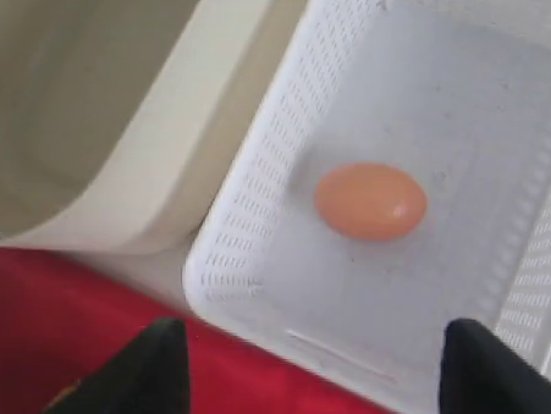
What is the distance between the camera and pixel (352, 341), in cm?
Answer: That's 32.0 cm.
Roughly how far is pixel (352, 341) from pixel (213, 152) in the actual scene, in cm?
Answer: I'd say 12.3 cm.
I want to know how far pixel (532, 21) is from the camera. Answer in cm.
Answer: Close to 31.0 cm.
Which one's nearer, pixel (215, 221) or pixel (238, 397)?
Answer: Pixel (215, 221), I think.
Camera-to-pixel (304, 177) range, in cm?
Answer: Roughly 34.1 cm from the viewpoint.
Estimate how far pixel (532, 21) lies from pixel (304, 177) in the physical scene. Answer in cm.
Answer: Roughly 14.7 cm in a straight line.
